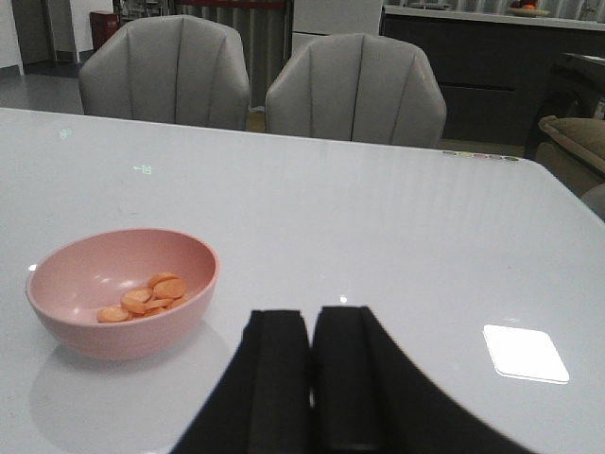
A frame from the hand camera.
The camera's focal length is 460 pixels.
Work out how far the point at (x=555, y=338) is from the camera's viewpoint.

41.8 centimetres

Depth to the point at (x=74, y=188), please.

62.6 centimetres

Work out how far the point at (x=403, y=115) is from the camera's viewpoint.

124.2 centimetres

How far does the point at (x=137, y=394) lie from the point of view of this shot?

32.5 centimetres

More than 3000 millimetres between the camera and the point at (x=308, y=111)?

no

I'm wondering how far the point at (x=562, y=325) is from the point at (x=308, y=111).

96.5 centimetres

